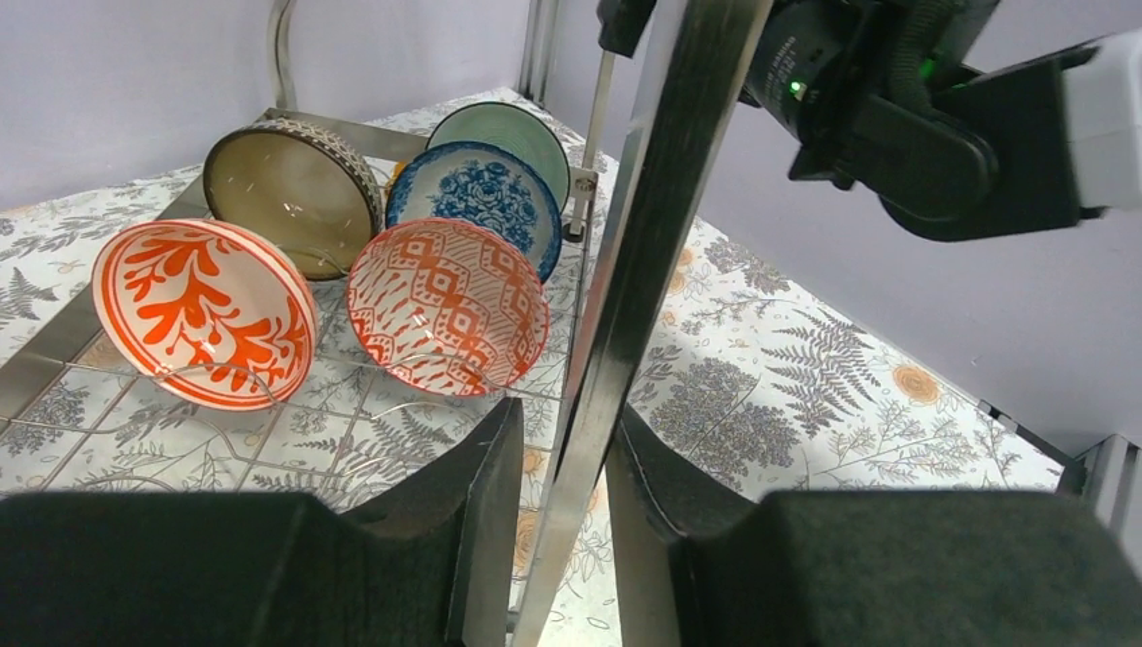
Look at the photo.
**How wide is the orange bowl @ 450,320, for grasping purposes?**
Probably around 116mm.

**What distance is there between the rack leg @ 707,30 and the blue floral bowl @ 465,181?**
Close to 347mm.

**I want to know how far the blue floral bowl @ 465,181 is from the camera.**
It's about 391mm away.

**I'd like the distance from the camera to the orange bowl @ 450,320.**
Roughly 378mm.

